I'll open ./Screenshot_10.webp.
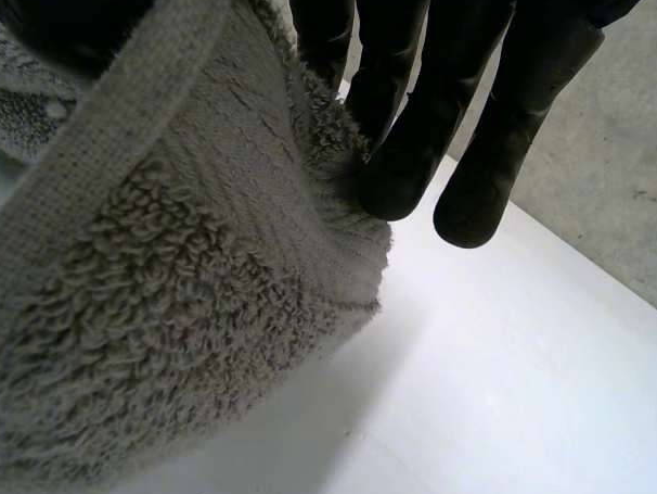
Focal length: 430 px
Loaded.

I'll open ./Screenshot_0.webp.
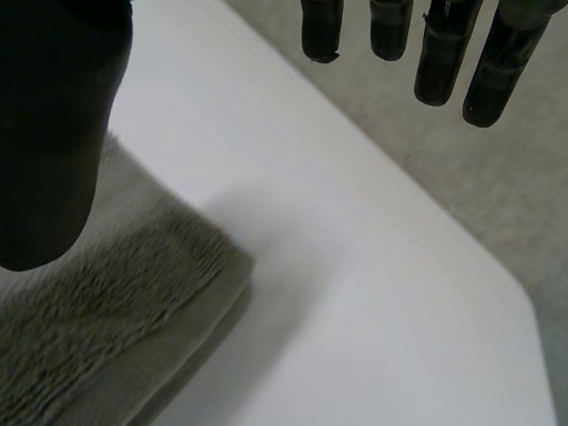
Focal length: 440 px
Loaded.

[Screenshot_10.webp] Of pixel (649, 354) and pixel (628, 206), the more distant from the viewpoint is pixel (628, 206).
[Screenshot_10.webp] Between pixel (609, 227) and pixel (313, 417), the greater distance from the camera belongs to pixel (609, 227).
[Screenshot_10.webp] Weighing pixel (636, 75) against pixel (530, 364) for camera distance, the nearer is pixel (530, 364).
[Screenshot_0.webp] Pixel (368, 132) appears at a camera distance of 0.60 meters.
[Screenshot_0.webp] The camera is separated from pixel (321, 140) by 0.51 meters.
